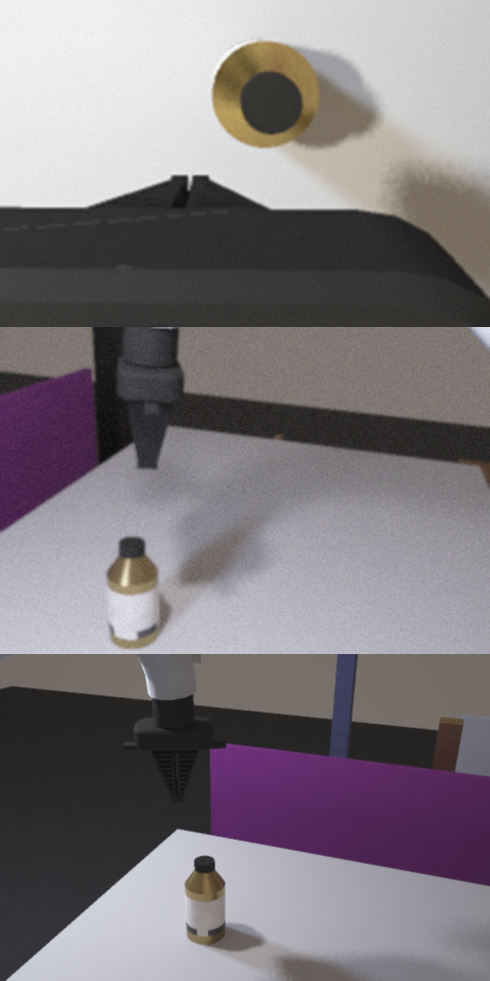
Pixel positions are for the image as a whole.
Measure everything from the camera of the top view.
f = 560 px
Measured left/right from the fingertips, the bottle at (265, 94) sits 3cm right.
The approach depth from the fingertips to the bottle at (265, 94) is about 10cm.
